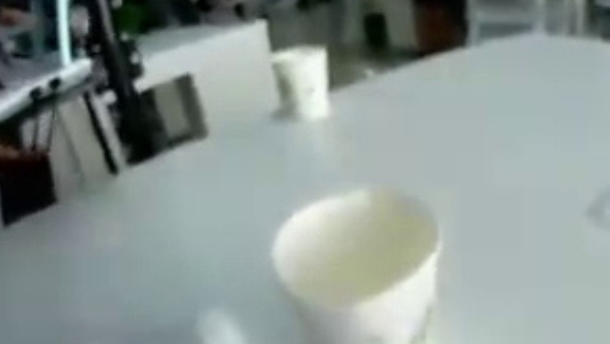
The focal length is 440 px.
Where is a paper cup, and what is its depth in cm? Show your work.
Position in the image: (302, 66)
Edges: (300, 47), (300, 118)
Apparent size = 118 − 47 = 71 px
Physical size ≈ 9.0 cm
Distance = focal length × physical size ÷ apparent size = 440 × 9.0 ÷ 71 = 55.8 cm
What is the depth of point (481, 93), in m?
0.551
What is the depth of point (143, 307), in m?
0.277
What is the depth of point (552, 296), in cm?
22.9
